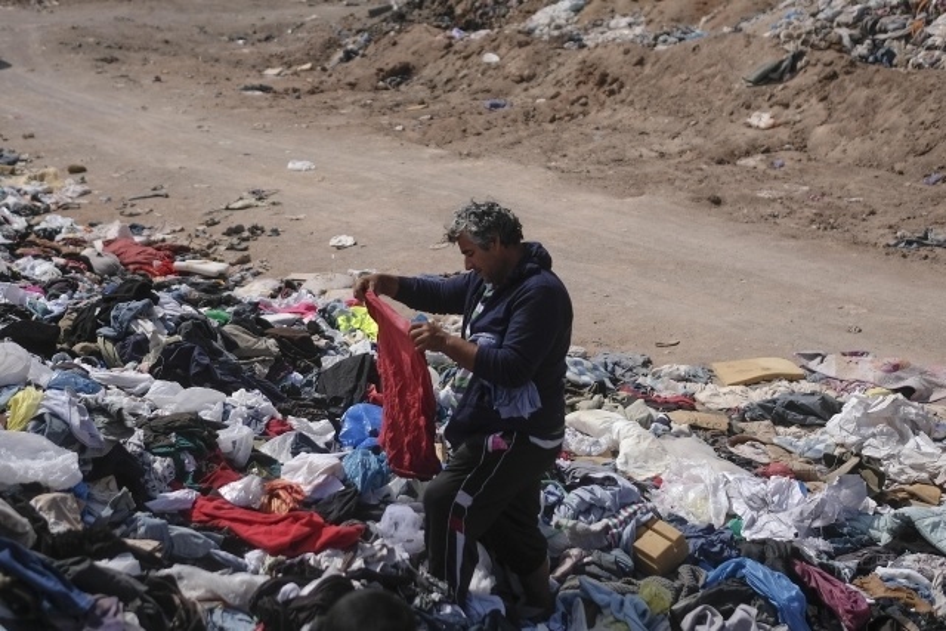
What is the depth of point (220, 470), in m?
5.070
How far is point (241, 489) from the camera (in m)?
4.848
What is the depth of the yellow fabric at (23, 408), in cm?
489.1
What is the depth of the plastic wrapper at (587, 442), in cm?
635.5
